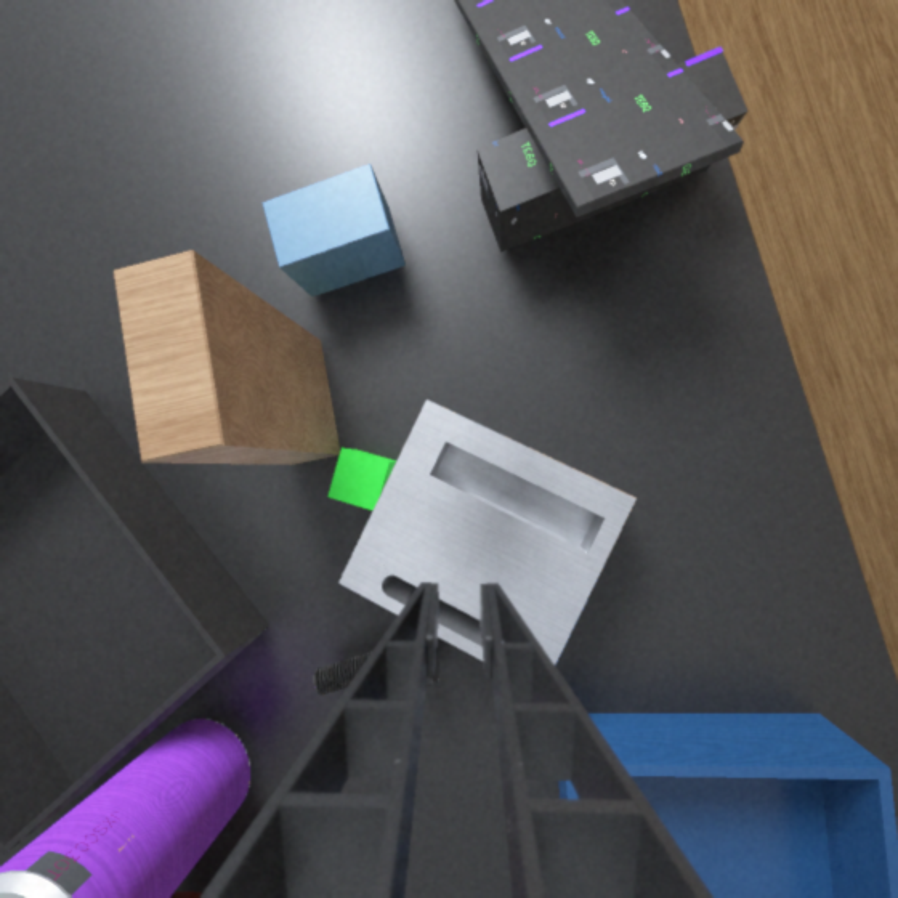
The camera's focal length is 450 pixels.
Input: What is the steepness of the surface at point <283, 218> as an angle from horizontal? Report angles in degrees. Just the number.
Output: 0
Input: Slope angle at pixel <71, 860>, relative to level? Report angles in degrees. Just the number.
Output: 90
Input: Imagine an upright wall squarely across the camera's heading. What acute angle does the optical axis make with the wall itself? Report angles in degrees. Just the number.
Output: 7
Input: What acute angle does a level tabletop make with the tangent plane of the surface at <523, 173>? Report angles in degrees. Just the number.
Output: 0
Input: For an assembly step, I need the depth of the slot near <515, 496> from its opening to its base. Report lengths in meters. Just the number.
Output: 0.02
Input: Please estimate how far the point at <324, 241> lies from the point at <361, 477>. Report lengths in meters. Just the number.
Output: 0.14
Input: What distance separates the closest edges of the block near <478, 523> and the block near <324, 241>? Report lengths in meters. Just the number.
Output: 0.10
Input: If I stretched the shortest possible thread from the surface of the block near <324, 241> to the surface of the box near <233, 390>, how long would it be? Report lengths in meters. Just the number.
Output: 0.03
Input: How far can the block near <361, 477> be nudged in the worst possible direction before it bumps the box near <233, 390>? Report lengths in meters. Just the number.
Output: 0.01
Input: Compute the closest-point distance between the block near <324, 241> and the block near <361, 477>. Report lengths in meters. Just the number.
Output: 0.11
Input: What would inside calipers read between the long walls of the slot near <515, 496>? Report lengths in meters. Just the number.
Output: 0.02
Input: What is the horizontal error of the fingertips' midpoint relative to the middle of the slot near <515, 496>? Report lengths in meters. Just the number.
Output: 0.03
